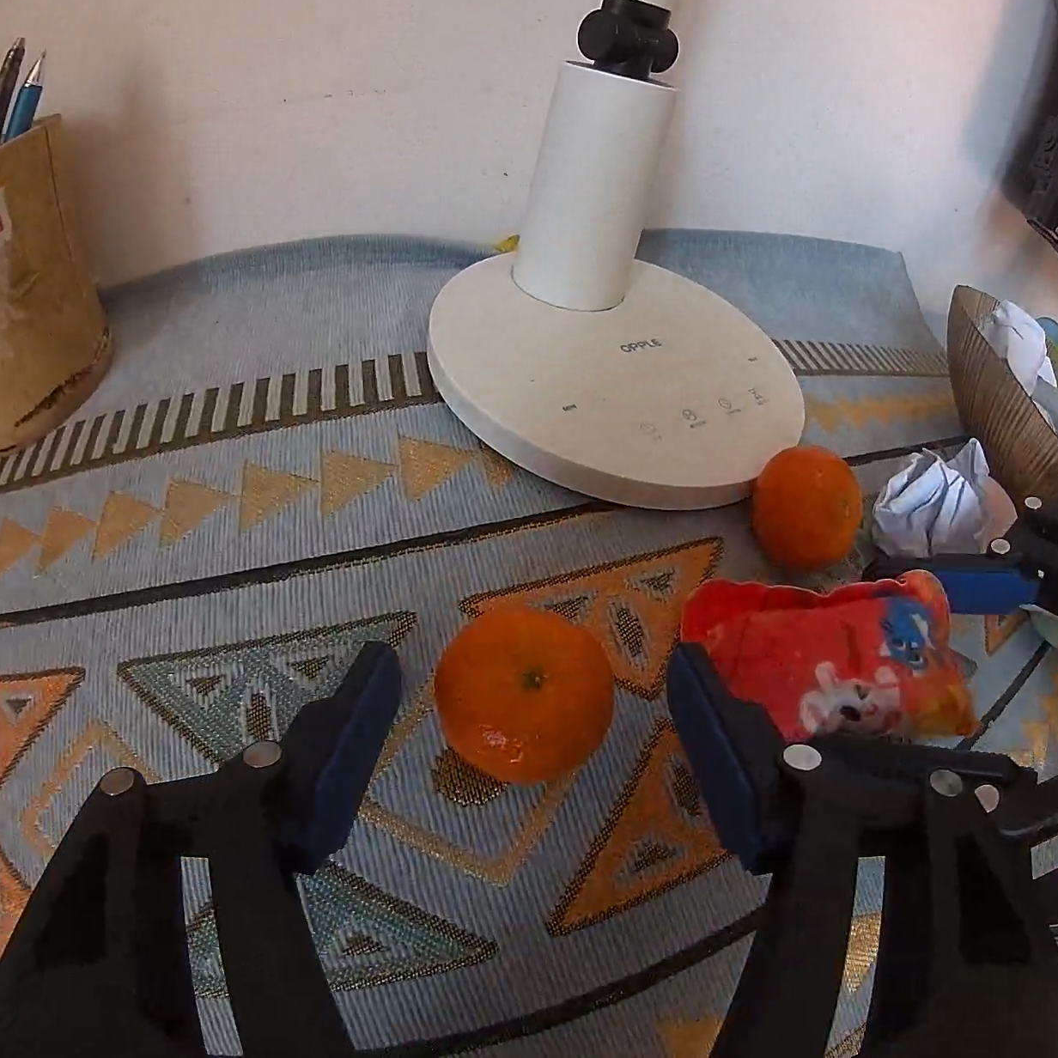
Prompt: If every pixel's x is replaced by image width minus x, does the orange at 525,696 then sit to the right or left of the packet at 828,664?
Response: right

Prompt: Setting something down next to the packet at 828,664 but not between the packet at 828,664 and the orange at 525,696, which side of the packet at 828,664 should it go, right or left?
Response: right

